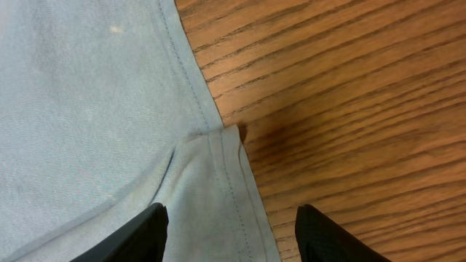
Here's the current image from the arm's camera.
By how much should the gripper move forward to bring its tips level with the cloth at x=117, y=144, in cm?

5.2 cm.

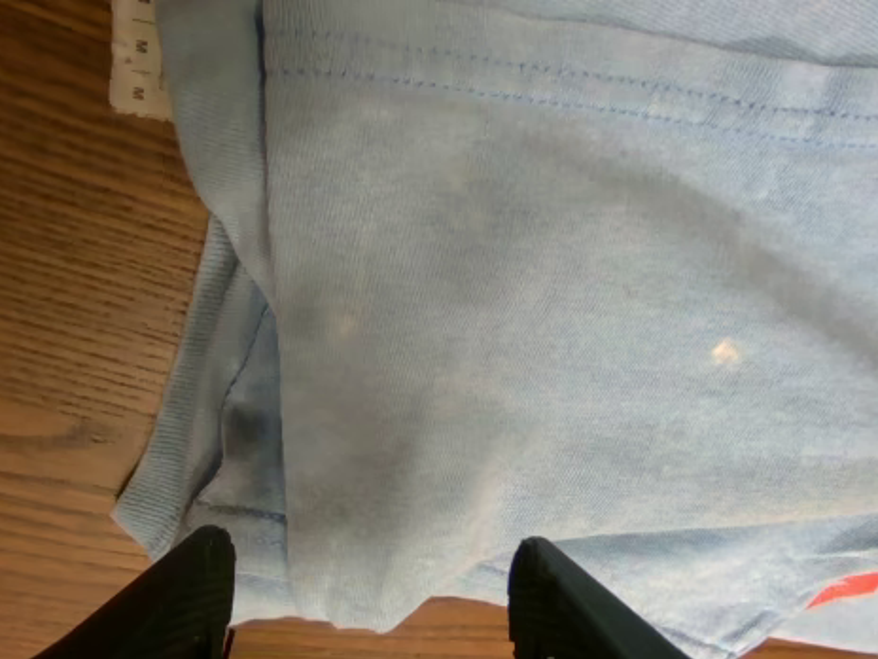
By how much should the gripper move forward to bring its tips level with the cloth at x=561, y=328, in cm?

6.5 cm.

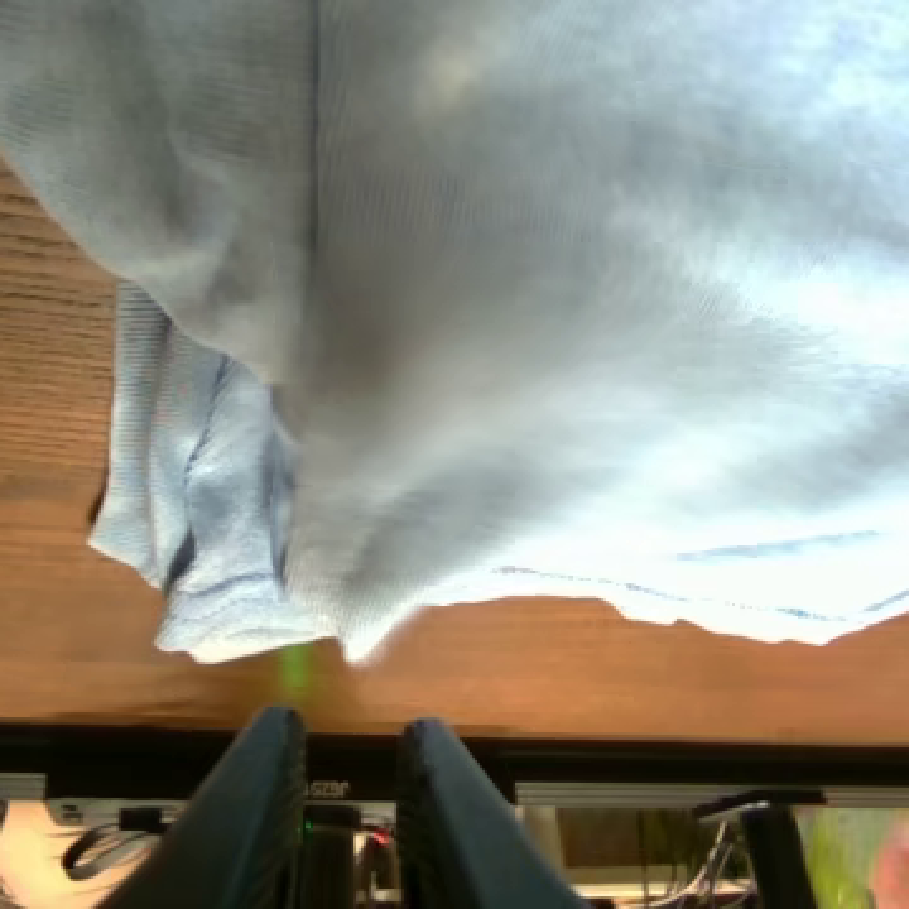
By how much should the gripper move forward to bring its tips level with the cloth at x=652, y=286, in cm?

3.2 cm.

